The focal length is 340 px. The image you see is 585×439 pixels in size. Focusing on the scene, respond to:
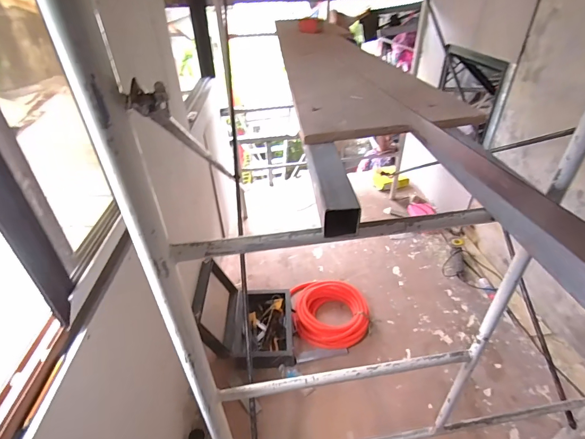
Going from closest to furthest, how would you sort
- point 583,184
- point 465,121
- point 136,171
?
point 136,171
point 465,121
point 583,184

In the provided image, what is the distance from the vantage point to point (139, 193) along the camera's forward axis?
0.413 metres

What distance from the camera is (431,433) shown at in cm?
105.5

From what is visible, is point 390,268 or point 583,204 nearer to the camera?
point 583,204

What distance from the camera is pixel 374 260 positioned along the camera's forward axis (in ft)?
7.618

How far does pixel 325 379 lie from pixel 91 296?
0.557 meters

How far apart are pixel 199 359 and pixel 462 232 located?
7.936 ft

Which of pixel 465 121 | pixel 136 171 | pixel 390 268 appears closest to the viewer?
pixel 136 171

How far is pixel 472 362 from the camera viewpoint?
830 millimetres

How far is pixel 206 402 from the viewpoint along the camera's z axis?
71.1 centimetres

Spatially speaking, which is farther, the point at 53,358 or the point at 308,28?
the point at 308,28

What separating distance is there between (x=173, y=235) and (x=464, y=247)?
6.333ft

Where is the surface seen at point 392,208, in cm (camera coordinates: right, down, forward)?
(82.5, -9.4, 283.1)

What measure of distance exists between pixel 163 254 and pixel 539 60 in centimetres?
205.7

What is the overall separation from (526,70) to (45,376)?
236.4 centimetres

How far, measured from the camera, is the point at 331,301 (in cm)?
203.5

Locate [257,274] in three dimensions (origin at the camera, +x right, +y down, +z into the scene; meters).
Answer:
(-0.229, 0.356, 2.228)

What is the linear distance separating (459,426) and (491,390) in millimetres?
713

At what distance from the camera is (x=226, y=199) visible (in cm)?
240.5

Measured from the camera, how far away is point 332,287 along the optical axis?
6.658 ft

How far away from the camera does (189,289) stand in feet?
5.207

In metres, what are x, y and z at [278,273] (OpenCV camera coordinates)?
(-0.093, 0.355, 2.261)
